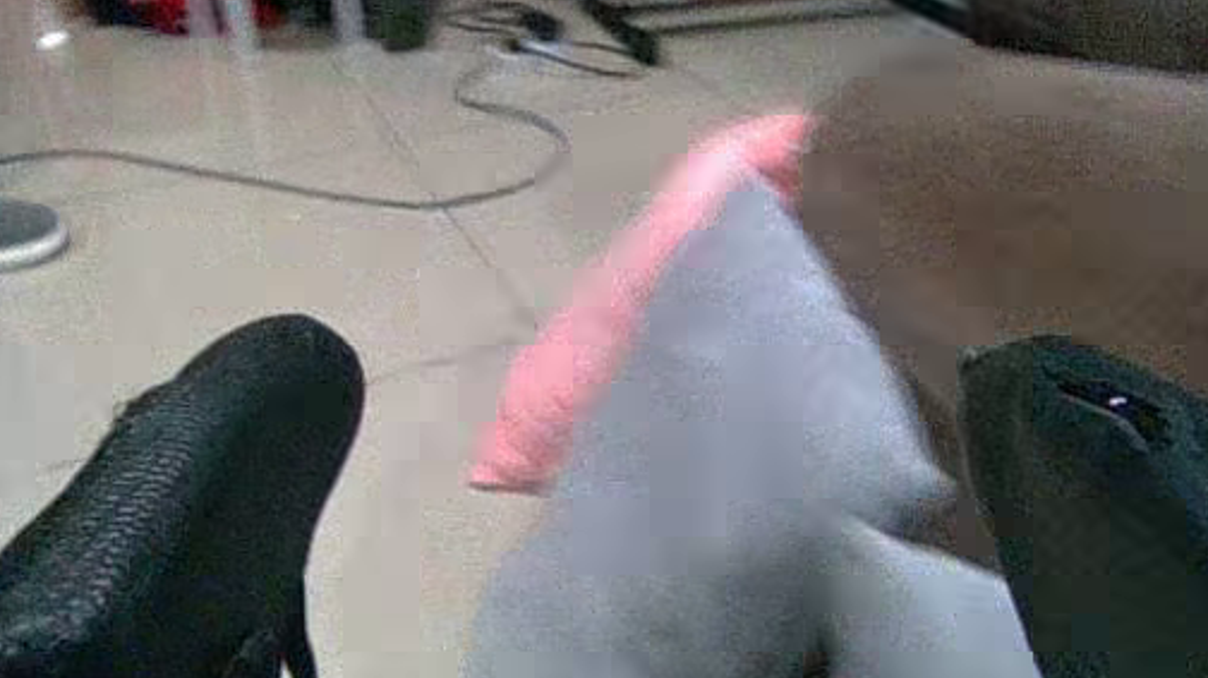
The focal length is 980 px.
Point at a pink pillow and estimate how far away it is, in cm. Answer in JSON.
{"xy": [564, 367], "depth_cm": 81.8}
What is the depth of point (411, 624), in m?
0.77
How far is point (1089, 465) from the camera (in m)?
0.08
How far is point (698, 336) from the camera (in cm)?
49.1
